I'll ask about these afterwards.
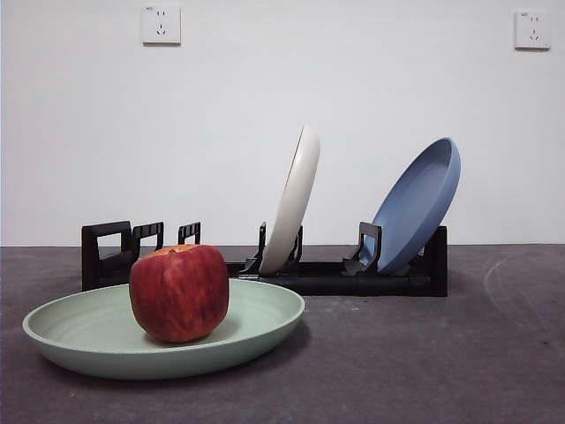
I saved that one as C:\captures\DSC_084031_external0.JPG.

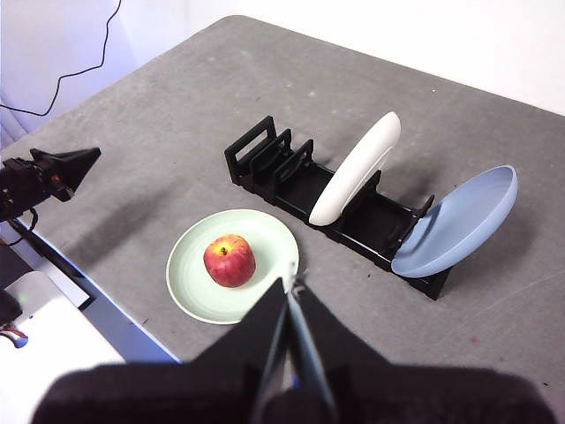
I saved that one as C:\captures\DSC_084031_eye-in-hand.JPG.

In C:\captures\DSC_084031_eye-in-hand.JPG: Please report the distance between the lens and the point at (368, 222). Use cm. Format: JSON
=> {"result_cm": 64.4}
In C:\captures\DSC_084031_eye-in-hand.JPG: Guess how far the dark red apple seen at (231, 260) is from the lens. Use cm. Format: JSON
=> {"result_cm": 54.4}
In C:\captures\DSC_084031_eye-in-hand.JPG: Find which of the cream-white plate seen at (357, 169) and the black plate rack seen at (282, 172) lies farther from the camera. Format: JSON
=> {"result": "black plate rack"}
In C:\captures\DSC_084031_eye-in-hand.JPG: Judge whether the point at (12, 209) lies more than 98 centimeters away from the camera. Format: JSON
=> {"result": false}
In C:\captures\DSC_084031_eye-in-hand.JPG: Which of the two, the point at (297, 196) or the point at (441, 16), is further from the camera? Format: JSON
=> {"result": "point at (441, 16)"}
